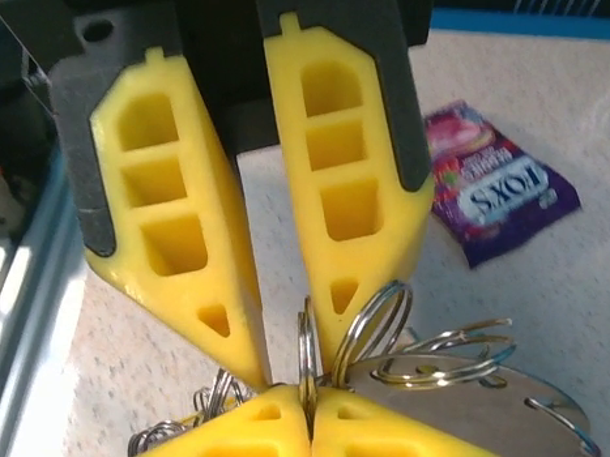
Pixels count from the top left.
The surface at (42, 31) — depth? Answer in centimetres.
10.6
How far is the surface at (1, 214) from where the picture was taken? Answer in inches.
15.5
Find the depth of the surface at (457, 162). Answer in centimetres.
44.4
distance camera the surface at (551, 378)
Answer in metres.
0.356
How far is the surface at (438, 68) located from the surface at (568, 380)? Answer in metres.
0.374
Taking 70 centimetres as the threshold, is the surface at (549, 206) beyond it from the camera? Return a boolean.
false
